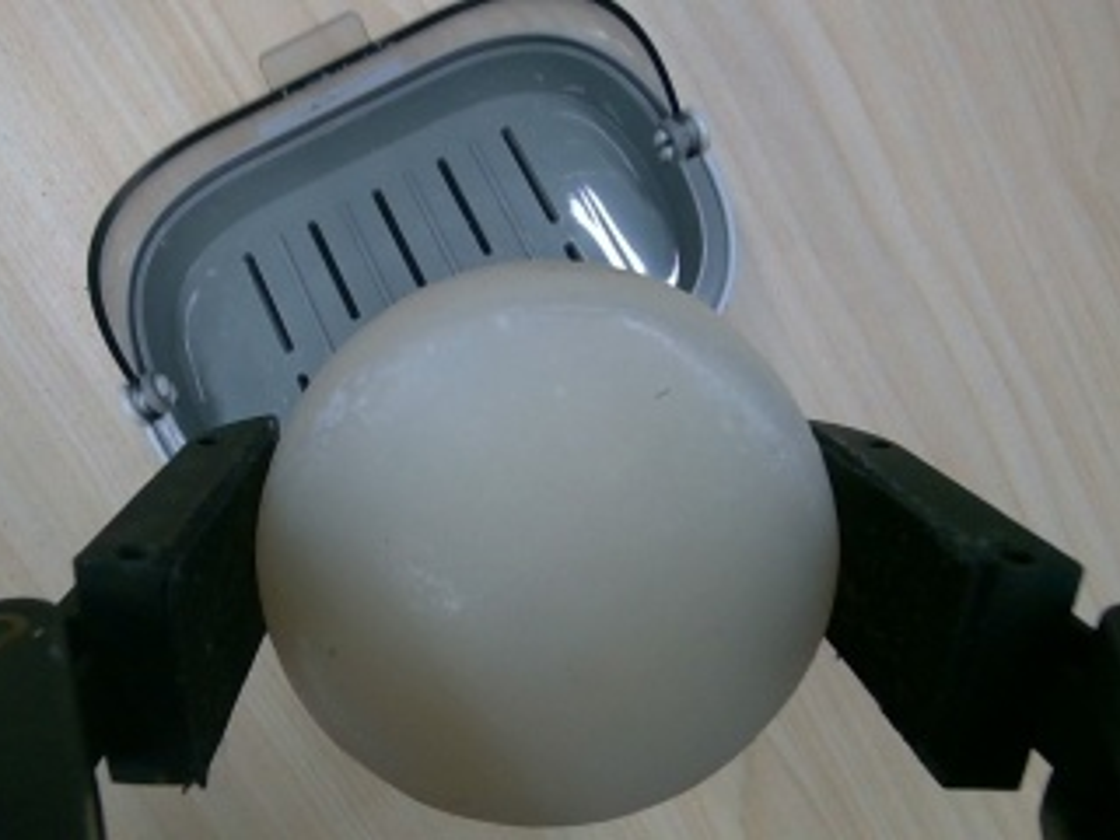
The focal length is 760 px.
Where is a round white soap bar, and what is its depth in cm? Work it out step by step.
Location: (547, 544)
Opposite edges: (344, 747), (743, 348)
Span in the image = sqrt((743 - 344)^2 + (747 - 348)^2) = 564 px
Physical span ≈ 6.1 cm
Distance = focal length * physical span / span in the image = 760 * 6.1 / 564 = 8.2 cm
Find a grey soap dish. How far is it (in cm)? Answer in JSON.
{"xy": [481, 145], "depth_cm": 17.2}
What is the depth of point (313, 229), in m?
0.172
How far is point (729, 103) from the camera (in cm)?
20.3
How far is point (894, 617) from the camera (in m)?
0.077
